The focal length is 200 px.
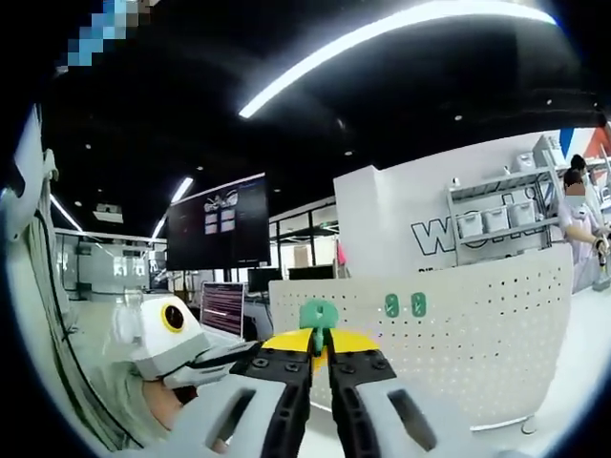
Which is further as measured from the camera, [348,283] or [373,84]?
[373,84]

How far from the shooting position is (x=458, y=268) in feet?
0.873

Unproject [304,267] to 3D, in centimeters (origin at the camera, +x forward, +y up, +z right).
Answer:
(382.9, -62.4, -23.2)

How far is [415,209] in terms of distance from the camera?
2591 mm

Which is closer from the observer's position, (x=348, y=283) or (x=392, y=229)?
(x=348, y=283)

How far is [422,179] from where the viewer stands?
2538mm

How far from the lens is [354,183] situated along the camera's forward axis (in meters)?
2.978

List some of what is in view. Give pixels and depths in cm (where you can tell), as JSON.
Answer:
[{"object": "green hook assembly", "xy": [318, 316], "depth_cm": 12.4}, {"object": "white perforated mounting plate", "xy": [477, 334]}]

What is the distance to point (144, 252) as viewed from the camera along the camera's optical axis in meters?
4.102

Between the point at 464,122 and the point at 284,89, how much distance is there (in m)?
2.348

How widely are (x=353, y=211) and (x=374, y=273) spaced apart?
3.132 ft

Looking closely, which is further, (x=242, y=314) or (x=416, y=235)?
(x=416, y=235)

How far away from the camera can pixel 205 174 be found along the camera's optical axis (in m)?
2.713

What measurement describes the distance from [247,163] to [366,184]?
183.9cm

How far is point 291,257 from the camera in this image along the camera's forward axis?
465.3cm

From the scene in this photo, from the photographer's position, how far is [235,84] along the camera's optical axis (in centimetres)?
149.1

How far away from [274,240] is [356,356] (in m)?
5.106

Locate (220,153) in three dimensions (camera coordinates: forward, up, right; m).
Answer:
(2.500, 1.178, -1.382)
